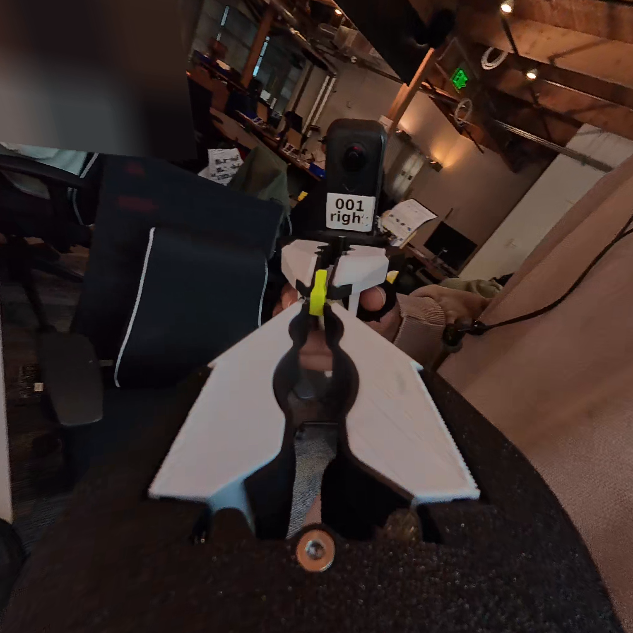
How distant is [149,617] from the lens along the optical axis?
0.042 meters

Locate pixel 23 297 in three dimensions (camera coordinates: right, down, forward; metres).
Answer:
(-1.307, -0.075, 1.522)

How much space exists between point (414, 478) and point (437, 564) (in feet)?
0.057

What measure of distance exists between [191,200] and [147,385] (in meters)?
0.496

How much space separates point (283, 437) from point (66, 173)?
1.449m

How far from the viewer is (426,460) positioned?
2.68 inches

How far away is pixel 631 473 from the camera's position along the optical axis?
0.168m

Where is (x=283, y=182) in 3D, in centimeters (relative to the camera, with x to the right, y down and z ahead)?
(-16.0, -66.0, 172.5)

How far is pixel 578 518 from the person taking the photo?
174 mm

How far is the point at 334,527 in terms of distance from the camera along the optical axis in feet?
0.958

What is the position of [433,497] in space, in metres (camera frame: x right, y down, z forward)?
(0.022, 0.035, 0.061)

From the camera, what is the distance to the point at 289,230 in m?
1.909

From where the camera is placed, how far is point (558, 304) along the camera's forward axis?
0.254 metres

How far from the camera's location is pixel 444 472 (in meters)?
0.066

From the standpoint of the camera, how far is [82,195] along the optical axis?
50.40 inches

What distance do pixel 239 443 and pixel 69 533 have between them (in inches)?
1.25

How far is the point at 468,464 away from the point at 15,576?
0.503 metres
